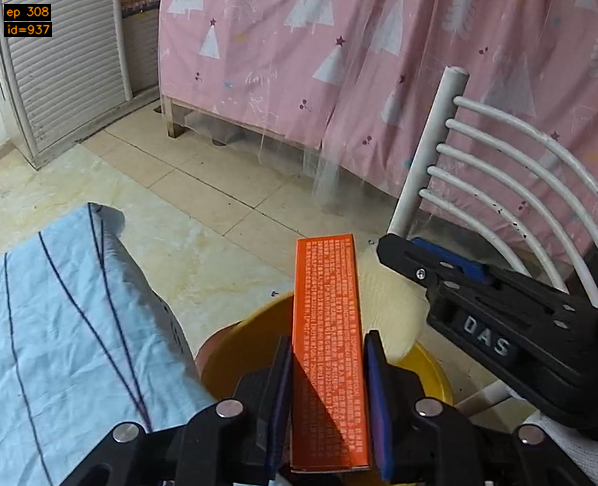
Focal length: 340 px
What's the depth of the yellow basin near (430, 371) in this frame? 31.1 centimetres.
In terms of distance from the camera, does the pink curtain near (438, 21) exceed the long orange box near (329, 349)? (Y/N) Y.
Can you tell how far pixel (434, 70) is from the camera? 93.7 centimetres.
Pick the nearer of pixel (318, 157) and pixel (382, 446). Pixel (382, 446).
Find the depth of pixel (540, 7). 63.9 centimetres.
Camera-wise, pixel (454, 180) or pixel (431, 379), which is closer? Pixel (431, 379).
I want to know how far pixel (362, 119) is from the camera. 110.2 centimetres.
